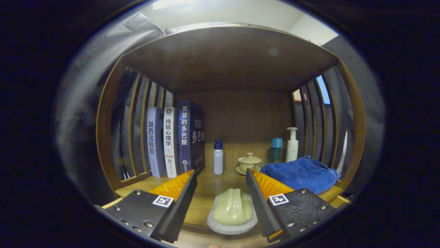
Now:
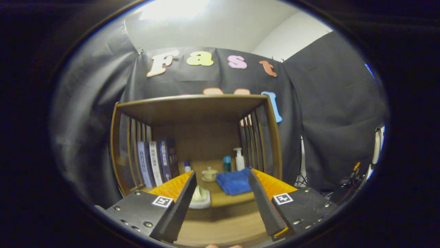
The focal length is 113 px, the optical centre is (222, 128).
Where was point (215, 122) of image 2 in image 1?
[262, 91]
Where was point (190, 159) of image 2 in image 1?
[223, 139]
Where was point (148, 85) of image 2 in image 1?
hidden
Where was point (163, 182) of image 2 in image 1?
[178, 170]
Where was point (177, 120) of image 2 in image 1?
[210, 82]
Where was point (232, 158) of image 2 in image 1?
[284, 142]
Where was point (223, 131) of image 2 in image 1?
[271, 103]
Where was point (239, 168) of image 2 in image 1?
[290, 158]
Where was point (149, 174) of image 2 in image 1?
[157, 158]
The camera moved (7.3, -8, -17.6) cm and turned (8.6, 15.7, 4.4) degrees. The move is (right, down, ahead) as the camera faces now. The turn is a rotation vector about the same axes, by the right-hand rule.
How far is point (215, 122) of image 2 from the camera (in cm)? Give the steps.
In image 1: (262, 91)
Lens distortion: too large to triangulate
Depth ≈ 67.9 cm
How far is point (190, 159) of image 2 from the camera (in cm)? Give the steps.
In image 1: (223, 139)
Lens distortion: too large to triangulate
Depth ≈ 60.4 cm
